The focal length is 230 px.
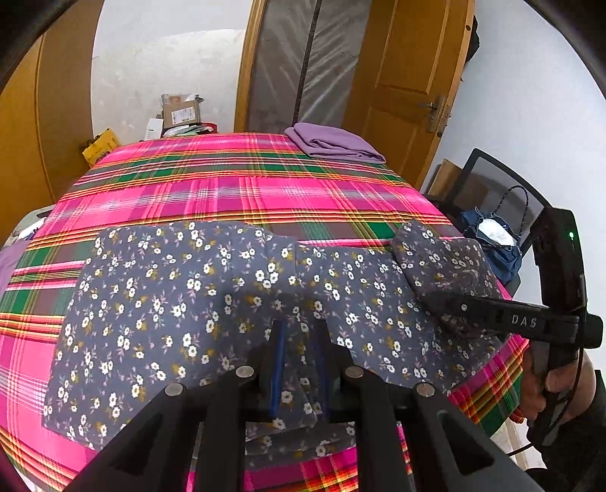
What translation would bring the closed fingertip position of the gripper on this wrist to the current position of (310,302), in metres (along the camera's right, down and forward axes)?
(0.008, -0.004, 0.062)

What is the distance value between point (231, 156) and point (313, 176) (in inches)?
6.90

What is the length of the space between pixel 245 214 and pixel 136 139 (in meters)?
1.36

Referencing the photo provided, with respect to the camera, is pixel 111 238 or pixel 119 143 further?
pixel 119 143

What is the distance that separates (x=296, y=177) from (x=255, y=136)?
0.918 feet

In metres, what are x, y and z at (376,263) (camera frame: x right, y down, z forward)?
(0.080, -0.002, 0.237)

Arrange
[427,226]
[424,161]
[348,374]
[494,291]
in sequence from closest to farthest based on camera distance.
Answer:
1. [348,374]
2. [494,291]
3. [427,226]
4. [424,161]

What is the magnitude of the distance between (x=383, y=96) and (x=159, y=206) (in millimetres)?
1357

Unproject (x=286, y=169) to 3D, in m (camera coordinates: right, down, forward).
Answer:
(-0.027, -0.179, 0.407)

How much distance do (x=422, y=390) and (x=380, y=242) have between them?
0.806ft

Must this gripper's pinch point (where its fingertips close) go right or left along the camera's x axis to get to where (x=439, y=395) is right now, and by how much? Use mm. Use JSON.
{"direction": "right", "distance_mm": 47}

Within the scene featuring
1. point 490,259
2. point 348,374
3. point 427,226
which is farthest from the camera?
point 490,259

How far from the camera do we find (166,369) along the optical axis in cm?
12.6

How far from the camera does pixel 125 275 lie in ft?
0.53

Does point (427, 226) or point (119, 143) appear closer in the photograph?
point (427, 226)

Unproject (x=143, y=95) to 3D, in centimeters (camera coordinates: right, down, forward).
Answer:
(-89.7, -97.3, 82.1)

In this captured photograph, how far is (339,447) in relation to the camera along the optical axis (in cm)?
11.5

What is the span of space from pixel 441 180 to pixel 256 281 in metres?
1.21

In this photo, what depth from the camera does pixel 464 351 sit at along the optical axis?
18.0cm

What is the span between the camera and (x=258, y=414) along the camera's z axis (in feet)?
0.21

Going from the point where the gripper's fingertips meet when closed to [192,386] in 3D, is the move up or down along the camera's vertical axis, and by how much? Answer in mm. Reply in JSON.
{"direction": "down", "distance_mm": 43}

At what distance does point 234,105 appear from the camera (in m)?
1.09

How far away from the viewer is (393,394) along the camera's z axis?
0.223ft

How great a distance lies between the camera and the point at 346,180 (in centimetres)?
41.6

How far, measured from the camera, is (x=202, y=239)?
0.20m

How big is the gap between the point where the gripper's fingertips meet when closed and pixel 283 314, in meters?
0.04

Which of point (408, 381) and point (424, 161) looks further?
point (424, 161)
